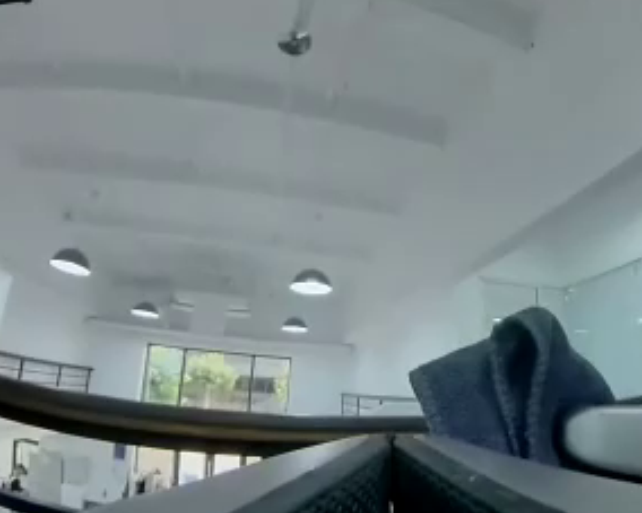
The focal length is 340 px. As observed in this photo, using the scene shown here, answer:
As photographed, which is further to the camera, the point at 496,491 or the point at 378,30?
the point at 378,30

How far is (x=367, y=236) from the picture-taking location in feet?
20.12

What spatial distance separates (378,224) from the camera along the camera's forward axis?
18.969 feet

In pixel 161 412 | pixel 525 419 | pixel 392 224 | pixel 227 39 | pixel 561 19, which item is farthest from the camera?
pixel 392 224

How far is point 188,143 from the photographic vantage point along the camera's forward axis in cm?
457.8

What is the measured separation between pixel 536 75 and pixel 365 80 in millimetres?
1887

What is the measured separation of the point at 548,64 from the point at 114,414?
163.74 inches

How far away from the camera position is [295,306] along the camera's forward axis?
696.6 centimetres

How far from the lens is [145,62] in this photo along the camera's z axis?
352.5 centimetres

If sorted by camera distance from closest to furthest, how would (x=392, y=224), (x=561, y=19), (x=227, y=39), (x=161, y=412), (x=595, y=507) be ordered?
(x=595, y=507), (x=161, y=412), (x=561, y=19), (x=227, y=39), (x=392, y=224)

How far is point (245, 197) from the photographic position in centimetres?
538.5

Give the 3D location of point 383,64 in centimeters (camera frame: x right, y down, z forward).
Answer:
(60.6, -208.9, 339.6)

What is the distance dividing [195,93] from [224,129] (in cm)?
60.9

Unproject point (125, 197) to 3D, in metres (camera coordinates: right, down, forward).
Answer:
(-3.241, -0.973, 5.448)

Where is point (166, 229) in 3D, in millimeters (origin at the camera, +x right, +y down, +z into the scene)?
(-2751, -488, 6005)

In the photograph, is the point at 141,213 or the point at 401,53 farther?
the point at 141,213

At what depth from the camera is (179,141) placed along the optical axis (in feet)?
14.96

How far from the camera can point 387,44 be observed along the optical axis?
3.17 metres

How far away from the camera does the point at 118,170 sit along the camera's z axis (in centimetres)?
497.4

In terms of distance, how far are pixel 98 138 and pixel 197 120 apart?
160.2 cm

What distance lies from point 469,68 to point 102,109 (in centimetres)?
446.8

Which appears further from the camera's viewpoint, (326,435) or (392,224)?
(392,224)

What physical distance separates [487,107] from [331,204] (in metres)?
2.71
